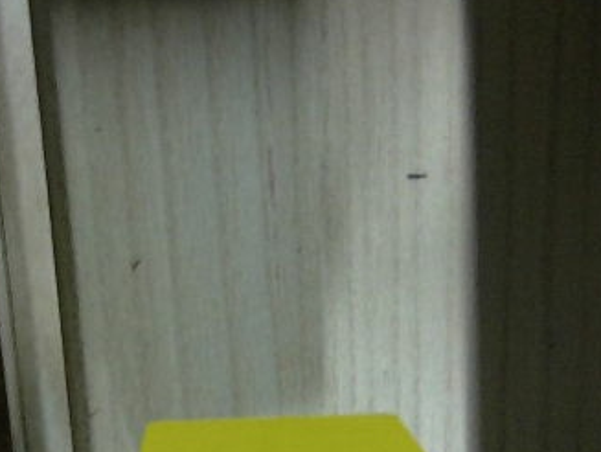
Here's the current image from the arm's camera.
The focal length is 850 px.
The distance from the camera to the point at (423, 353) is 23.0 centimeters.
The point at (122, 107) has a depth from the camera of 19.7 centimeters.
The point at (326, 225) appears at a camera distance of 21.7 centimeters.
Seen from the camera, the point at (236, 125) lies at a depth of 20.6 centimeters.
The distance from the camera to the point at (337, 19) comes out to 21.1 centimeters.
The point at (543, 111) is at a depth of 23.3 centimeters.
